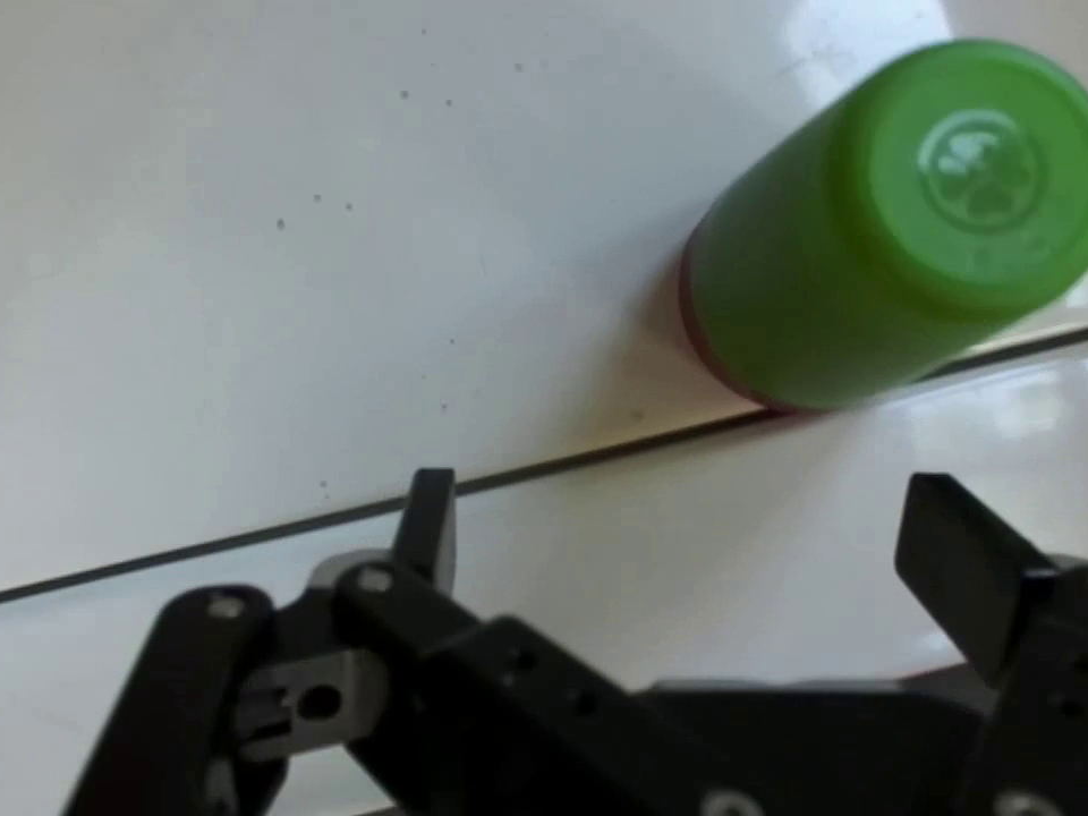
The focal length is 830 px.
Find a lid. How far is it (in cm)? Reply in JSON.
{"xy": [183, 339], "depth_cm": 25.6}
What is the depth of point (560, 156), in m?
0.260
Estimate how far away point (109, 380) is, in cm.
25.5
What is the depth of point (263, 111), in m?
0.263
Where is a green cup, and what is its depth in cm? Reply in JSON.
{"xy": [902, 238], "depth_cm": 15.3}
